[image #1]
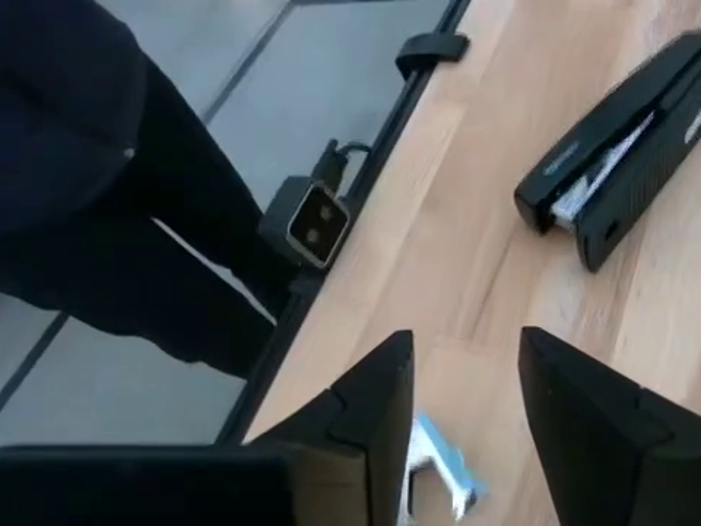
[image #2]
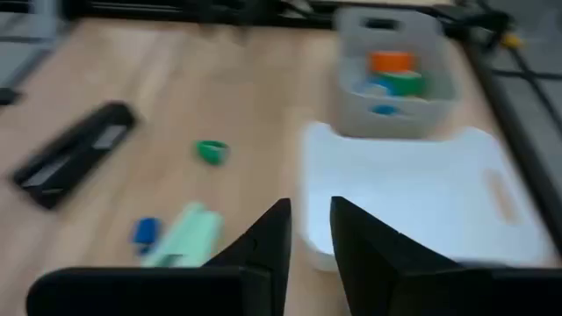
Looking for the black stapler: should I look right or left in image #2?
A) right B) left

B

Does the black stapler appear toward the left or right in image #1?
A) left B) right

B

